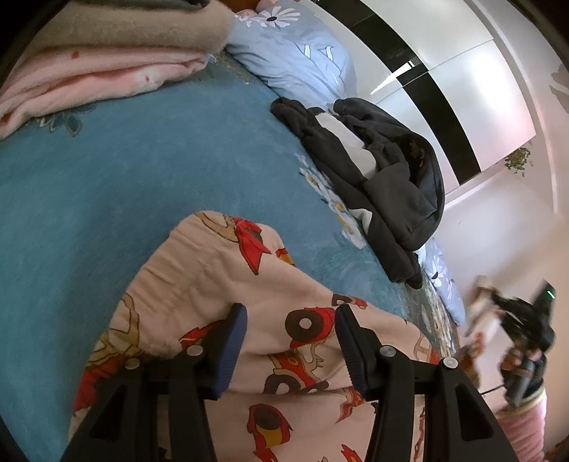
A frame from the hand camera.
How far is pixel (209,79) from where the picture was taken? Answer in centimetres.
About 28 centimetres
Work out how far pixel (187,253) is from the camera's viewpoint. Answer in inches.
About 4 inches
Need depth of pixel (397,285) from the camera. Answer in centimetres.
About 39 centimetres
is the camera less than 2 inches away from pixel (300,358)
No
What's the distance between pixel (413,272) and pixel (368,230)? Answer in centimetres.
About 12 centimetres
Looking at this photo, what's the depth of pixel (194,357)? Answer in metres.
About 0.07 metres
